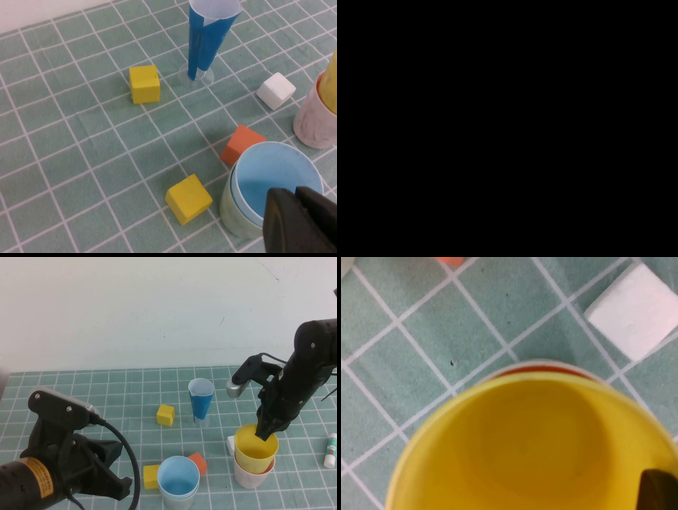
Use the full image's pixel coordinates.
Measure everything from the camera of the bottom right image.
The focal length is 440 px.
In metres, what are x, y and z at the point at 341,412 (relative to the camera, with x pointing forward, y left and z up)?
(0.274, 0.106, -0.018)

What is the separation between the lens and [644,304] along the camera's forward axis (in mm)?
223

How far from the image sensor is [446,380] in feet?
0.876

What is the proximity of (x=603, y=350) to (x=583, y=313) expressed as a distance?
1.02 inches

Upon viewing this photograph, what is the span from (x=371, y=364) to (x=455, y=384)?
53 millimetres

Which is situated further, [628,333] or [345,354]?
[345,354]

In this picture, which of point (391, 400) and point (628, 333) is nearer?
point (628, 333)

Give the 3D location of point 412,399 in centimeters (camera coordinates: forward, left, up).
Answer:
(27.1, 6.0, -1.0)

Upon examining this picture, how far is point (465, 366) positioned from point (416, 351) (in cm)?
3.1

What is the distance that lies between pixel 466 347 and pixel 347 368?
7.5 cm

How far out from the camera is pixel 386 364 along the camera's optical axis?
0.267 metres

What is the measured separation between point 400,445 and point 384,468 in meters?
0.019

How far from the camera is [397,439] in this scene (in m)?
0.277

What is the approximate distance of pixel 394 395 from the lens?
0.888ft

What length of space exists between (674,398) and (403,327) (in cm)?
16.7

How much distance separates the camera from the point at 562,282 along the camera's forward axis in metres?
0.252

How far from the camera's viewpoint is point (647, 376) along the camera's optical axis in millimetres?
262

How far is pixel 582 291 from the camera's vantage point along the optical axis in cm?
25.3

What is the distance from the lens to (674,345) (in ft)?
0.844

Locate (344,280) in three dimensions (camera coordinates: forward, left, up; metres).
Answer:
(0.257, 0.097, 0.061)
